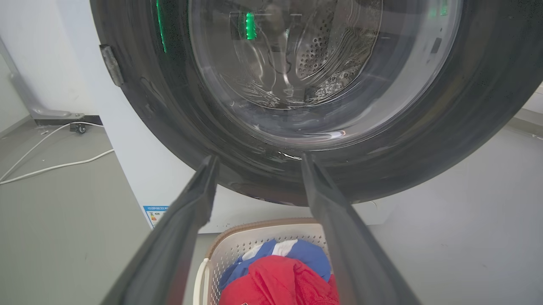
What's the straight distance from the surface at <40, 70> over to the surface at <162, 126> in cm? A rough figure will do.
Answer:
93
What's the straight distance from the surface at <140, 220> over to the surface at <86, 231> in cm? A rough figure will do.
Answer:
14
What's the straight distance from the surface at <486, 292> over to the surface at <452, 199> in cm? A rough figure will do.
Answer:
32
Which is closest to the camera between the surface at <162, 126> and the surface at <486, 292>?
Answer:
surface at <162, 126>
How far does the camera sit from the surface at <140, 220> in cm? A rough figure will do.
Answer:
57
